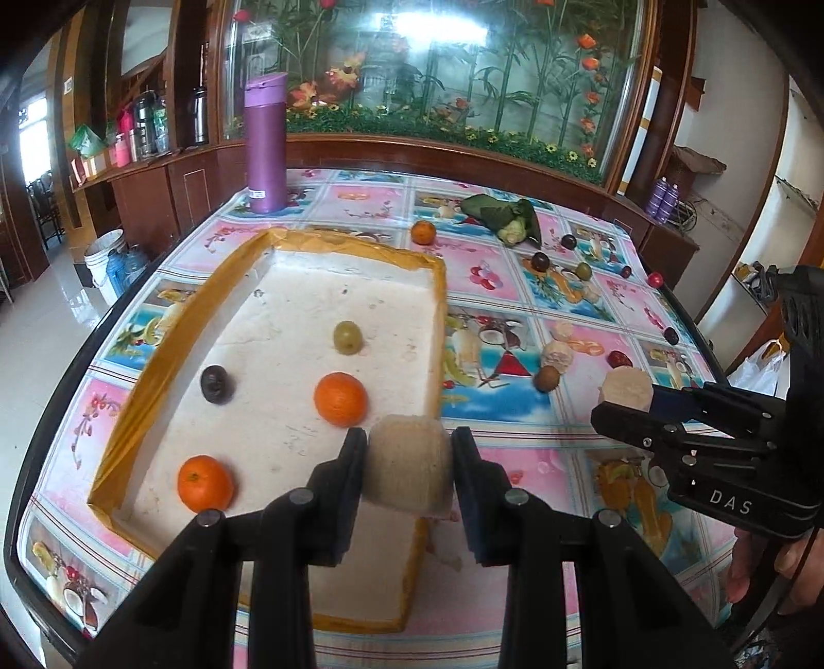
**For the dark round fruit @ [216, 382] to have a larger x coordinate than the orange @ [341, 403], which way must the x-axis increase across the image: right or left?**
Left

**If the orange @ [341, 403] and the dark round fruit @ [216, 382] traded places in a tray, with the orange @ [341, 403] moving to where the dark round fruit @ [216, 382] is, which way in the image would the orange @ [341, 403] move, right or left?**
Left

